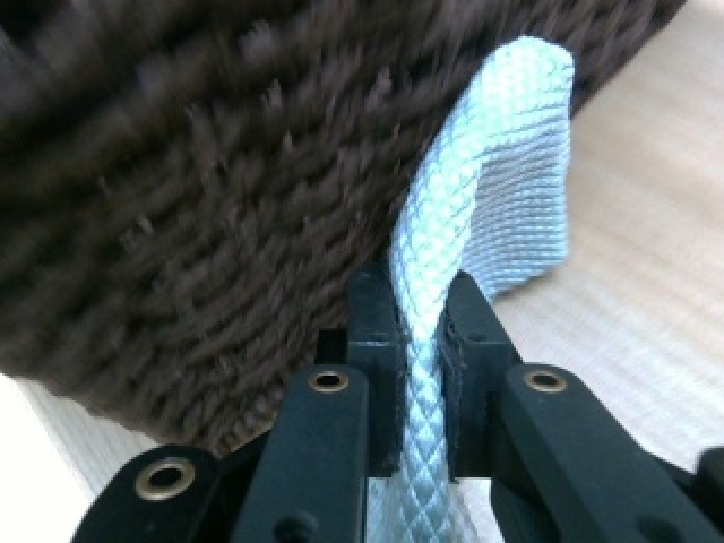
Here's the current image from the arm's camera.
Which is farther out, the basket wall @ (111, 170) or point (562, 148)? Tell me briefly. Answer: Point (562, 148), I'd say.
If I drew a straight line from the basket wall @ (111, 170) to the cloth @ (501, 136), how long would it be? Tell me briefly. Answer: My estimate is 2.6 inches.
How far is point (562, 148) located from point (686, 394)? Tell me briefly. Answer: I'd say 3.1 inches.
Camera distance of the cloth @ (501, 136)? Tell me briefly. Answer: Looks like 3.6 inches.
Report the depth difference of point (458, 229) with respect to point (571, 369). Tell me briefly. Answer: Depth difference is -1.9 inches.
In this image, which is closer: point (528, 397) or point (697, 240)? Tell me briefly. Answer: The closer one is point (528, 397).
